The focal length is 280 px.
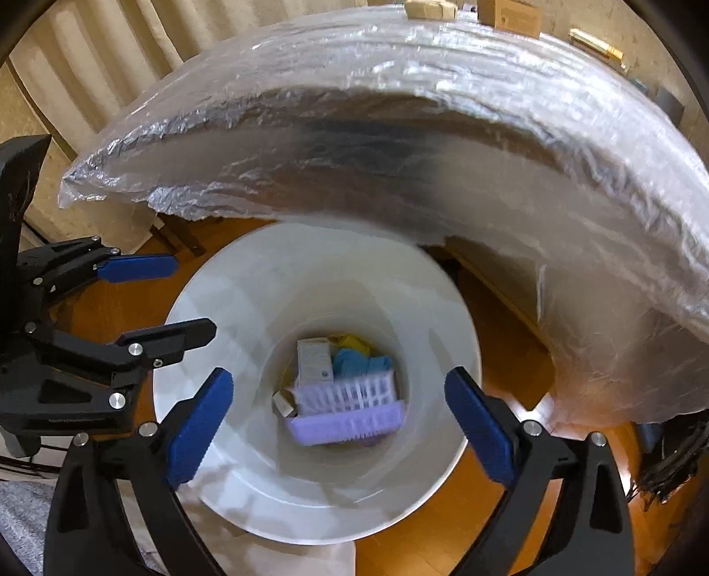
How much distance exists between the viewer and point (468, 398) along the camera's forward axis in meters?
0.09

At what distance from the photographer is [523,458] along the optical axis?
56 mm

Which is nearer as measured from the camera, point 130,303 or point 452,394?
point 452,394

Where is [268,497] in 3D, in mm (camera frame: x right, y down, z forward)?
(-75, 187, 185)

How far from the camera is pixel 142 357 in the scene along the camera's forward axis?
79 millimetres

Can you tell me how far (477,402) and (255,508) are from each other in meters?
0.20

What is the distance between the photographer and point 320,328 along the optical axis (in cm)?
35.3

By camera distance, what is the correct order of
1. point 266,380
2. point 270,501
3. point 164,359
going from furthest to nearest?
point 266,380 > point 270,501 > point 164,359

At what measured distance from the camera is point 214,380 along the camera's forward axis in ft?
0.32

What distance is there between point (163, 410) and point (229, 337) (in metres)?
0.12

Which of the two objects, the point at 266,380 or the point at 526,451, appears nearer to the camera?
the point at 526,451

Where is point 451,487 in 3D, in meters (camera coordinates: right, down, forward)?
(0.185, 0.365, 0.389)

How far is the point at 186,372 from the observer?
21.2 cm

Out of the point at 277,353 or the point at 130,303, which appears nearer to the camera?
the point at 277,353

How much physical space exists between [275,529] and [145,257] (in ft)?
0.72

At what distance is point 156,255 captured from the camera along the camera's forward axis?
0.14 meters

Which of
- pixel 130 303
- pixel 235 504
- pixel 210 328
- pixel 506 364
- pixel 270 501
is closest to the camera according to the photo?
pixel 210 328

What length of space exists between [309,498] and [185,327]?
0.21 metres

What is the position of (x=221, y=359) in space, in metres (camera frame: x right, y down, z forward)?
(-0.140, 0.075, 0.260)

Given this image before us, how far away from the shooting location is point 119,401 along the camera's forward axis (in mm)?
59

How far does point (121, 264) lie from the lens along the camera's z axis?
0.393 ft

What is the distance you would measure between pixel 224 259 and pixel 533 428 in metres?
0.26

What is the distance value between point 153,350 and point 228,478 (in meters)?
0.17
